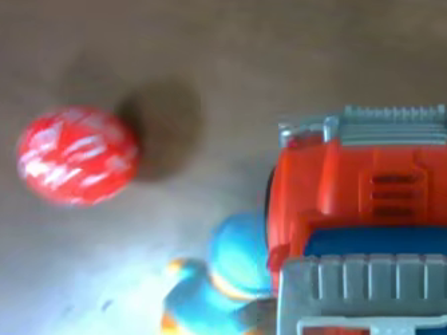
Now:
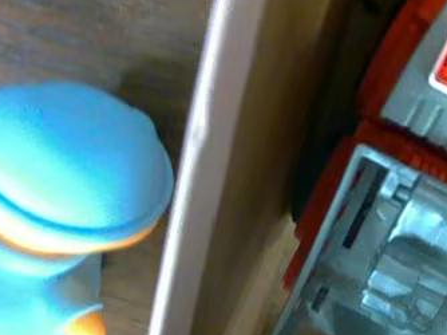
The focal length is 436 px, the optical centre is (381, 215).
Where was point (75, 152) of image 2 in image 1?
[253, 252]
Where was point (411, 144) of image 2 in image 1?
moved
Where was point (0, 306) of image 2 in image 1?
[214, 321]
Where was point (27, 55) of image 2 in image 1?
[236, 191]
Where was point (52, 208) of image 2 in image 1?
[241, 278]
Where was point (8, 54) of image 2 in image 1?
[228, 190]
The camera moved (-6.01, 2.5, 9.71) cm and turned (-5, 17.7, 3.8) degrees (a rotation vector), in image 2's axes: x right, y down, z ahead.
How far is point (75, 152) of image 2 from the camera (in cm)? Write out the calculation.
Match in image 1: (253, 252)
Lens distortion: small
Without the rotation = (253, 252) rotated by (5, -17.7, -3.8) degrees = (89, 231)
Disparity in y = 231 - 152 = 79 px
Pixels from centre = 231 - 215 = 16 px
Depth = (focal length * move down - pixels from centre * move ahead) / disparity = (436 * 2.5 - 16 * 9.71) / 79 = (1090 - 155.36) / 79 = 934.64 / 79 = 11.8 cm
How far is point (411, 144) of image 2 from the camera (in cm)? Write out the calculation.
Match in image 1: it moved, so can't triangulate
Depth ~ 9.1 cm
